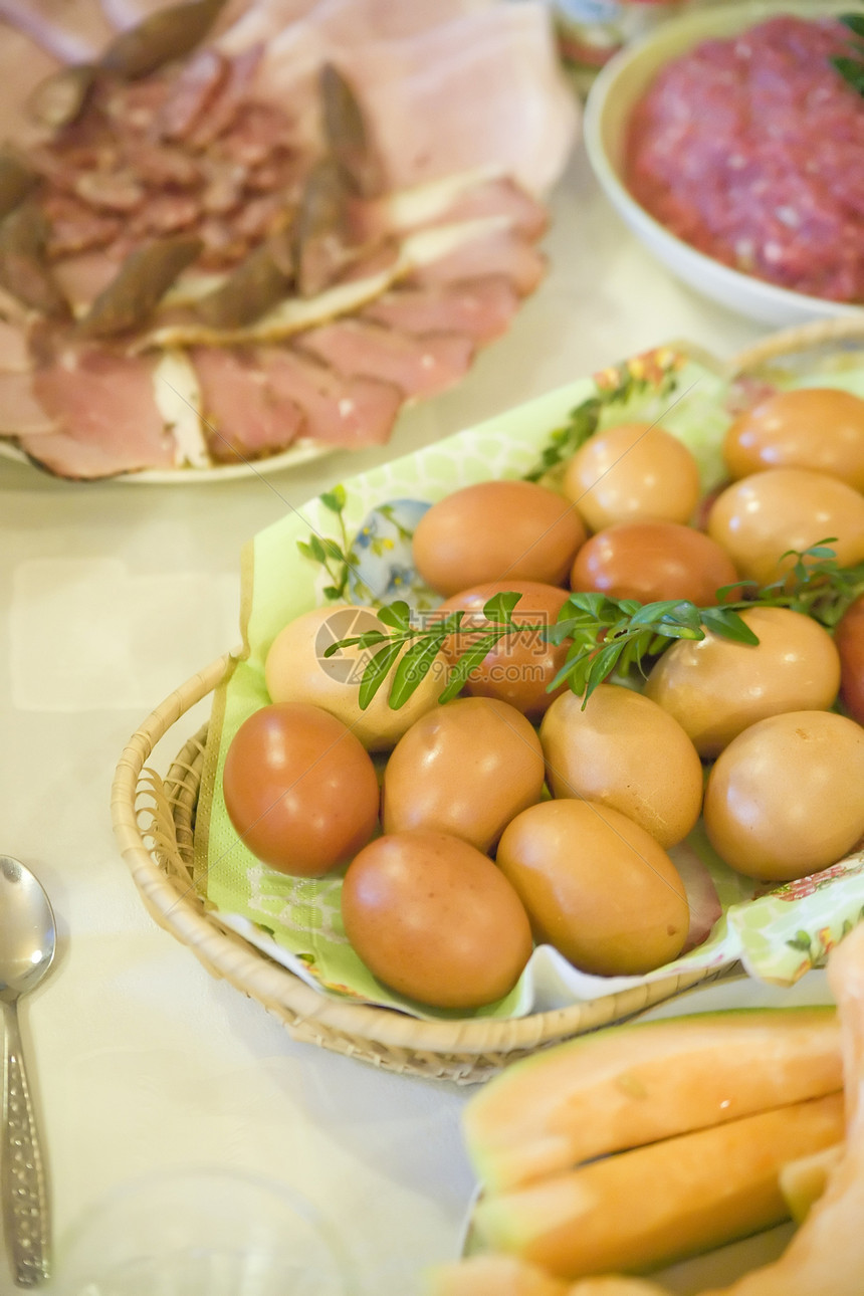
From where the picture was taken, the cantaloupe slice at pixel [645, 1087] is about 31.3cm away.
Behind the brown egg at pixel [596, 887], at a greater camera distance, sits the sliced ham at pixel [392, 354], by 16.7cm.
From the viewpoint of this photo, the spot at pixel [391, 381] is 49.8cm away.
